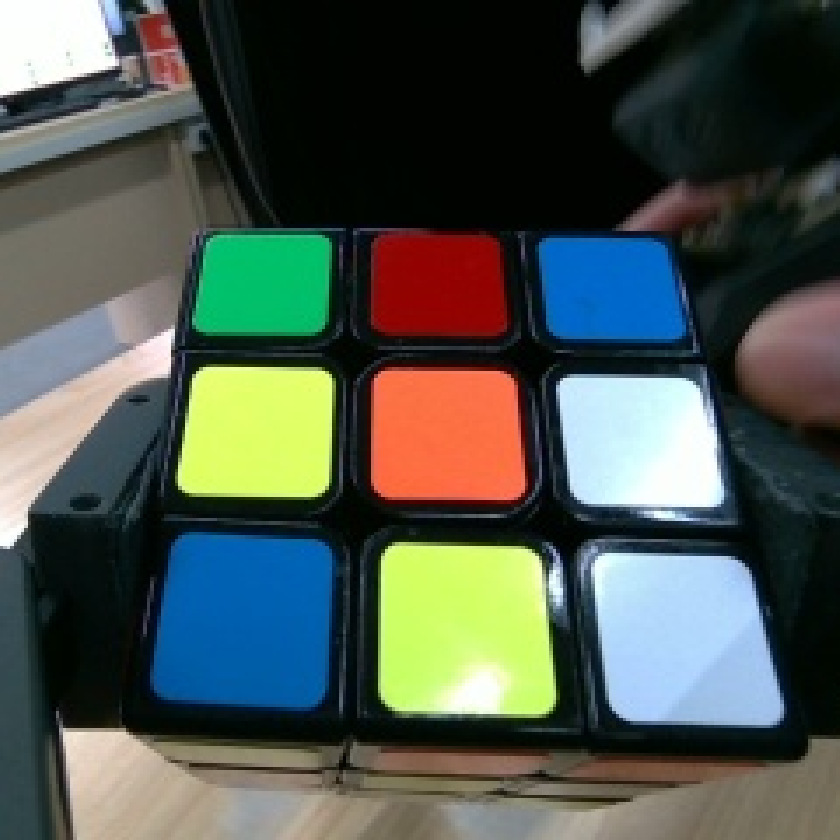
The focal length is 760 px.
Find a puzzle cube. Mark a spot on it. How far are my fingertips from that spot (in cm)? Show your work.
Where the fingertips would meet: pixel (410, 433), depth: about 11.2 cm
Puzzle cube: pixel (435, 474), depth: about 8.0 cm
Ahead = object depth - fingertip depth = 8.0 - 11.2 = -3.2 cm
Right of the fingertips: about 0.0 cm
Down from the fingertips: about 0.4 cm
Total distance = sqrt(ahead^2 + right^2 + down^2) = sqrt((-3.2)^2 + 0.0^2 + 0.4^2) = 3.2 cm
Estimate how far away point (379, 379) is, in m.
0.085
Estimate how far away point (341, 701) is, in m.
0.069
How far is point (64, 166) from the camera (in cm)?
165.9
